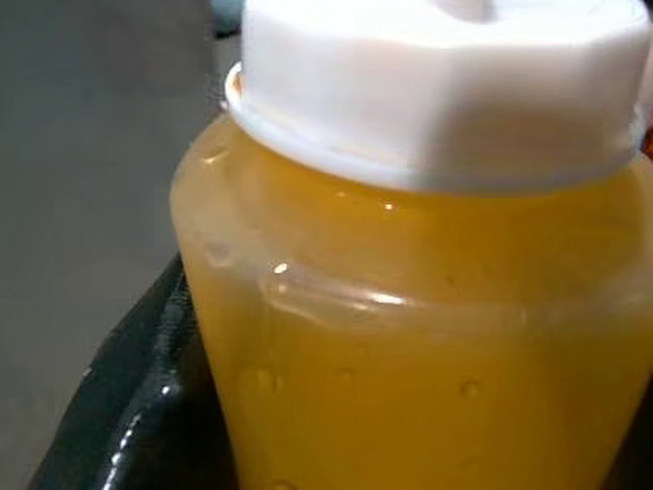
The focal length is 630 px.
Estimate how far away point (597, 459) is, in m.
0.061
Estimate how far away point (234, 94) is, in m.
0.064
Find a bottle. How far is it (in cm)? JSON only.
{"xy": [379, 91], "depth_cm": 5.3}
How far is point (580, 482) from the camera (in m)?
0.061
